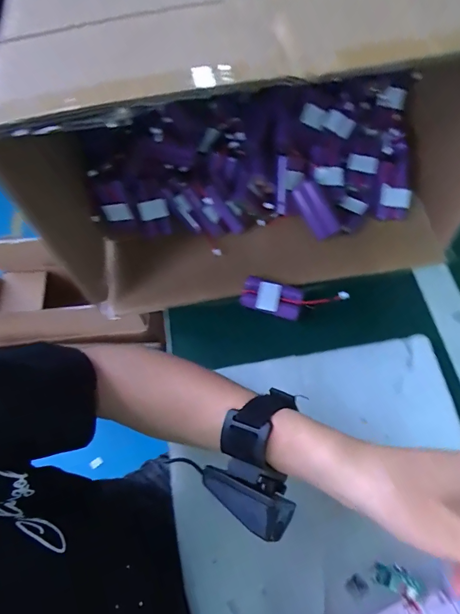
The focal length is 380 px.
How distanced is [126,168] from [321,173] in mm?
226

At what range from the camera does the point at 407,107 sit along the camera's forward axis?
0.481m

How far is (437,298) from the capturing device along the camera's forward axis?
42.1 centimetres

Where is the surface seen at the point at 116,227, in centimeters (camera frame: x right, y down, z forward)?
(-13.5, -9.5, 48.5)

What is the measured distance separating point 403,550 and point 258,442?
189mm

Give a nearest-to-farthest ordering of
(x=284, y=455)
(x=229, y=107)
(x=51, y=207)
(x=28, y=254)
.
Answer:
(x=284, y=455), (x=51, y=207), (x=229, y=107), (x=28, y=254)

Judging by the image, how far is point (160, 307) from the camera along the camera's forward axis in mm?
445

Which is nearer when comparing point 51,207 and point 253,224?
point 51,207

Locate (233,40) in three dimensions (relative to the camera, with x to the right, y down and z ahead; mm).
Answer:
(6, -230, 352)

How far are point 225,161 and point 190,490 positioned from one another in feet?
1.200

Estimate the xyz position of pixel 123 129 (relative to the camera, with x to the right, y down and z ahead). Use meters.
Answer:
(-0.110, -0.186, 0.429)

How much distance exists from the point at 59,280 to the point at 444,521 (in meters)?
1.044

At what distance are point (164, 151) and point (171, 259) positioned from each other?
0.123 m

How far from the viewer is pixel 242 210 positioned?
462 mm

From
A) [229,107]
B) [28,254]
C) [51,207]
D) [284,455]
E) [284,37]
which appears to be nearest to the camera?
[284,455]

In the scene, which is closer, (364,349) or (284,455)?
(284,455)

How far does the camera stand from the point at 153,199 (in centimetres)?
46.8

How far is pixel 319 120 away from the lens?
473 millimetres

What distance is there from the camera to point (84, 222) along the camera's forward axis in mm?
439

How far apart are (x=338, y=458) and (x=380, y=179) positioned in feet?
1.180

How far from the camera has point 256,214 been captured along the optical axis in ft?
1.560

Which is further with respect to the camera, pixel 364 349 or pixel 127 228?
pixel 127 228

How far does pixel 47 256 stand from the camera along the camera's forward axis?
3.216 ft
